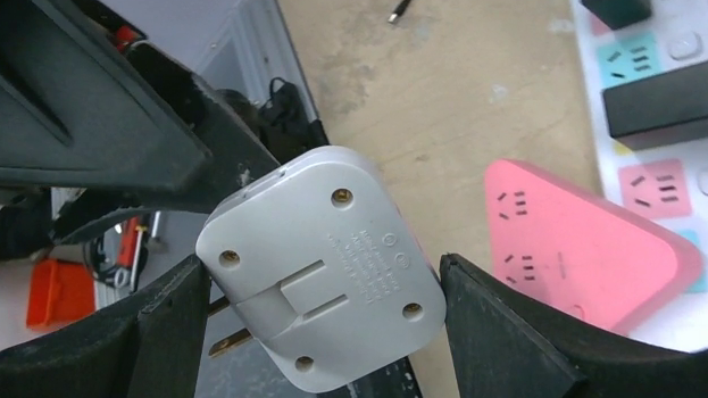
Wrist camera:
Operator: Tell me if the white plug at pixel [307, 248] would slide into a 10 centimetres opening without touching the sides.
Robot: Yes
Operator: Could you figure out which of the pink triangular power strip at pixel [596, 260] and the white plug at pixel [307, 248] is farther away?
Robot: pink triangular power strip
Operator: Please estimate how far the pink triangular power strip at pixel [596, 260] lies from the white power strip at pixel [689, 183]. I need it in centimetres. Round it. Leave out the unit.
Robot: 7
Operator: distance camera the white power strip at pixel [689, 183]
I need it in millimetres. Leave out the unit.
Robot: 283
